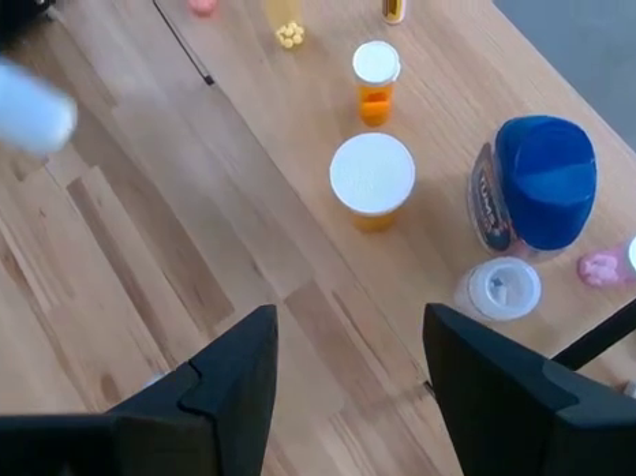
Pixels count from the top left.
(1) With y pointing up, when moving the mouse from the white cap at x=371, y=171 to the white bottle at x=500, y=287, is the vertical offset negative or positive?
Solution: negative
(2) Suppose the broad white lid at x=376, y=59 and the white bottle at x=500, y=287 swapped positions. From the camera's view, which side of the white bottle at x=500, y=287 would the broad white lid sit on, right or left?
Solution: right
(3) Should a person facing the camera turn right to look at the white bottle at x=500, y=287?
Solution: no
